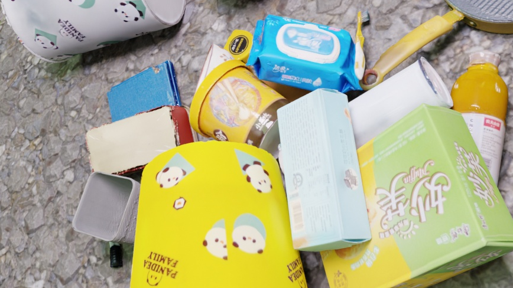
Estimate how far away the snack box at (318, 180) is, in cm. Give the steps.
Opposite edges: (307, 93), (334, 249)
Physical size across the line of sight ≈ 18.0 cm
Size in the image = √((334 − 307)² + (249 − 93)²) = 158 px
Focal length ≈ 540 px
Distance = focal length × physical size / size in the image = 540 × 18.0 / 158 = 61.5 cm
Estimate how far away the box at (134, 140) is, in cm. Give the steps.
Opposite edges: (89, 159), (190, 126)
Physical size across the line of sight ≈ 16.8 cm
Size in the image = √((190 − 89)² + (159 − 126)²) = 106 px
Distance = focal length × physical size / size in the image = 540 × 16.8 / 106 = 85.6 cm
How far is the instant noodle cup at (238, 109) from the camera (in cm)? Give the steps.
Opposite edges: (189, 108), (279, 136)
Physical size across the line of sight ≈ 12.8 cm
Size in the image = √((279 − 189)² + (136 − 108)²) = 94 px
Distance = focal length × physical size / size in the image = 540 × 12.8 / 94 = 73.5 cm
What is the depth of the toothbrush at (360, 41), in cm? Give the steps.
Opposite edges: (359, 11), (359, 80)
Physical size across the line of sight ≈ 9.2 cm
Size in the image = 80 − 11 = 69 px
Distance = focal length × physical size / size in the image = 540 × 9.2 / 69 = 72.0 cm
